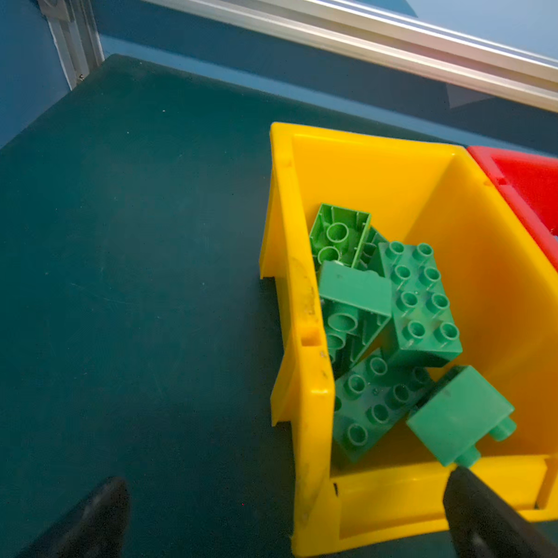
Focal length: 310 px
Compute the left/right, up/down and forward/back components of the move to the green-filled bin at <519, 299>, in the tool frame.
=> 11.0 cm right; 2.1 cm up; 6.5 cm forward
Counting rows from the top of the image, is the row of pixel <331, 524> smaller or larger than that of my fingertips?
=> Larger
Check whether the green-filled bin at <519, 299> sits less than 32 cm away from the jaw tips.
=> Yep
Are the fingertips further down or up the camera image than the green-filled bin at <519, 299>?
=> Down
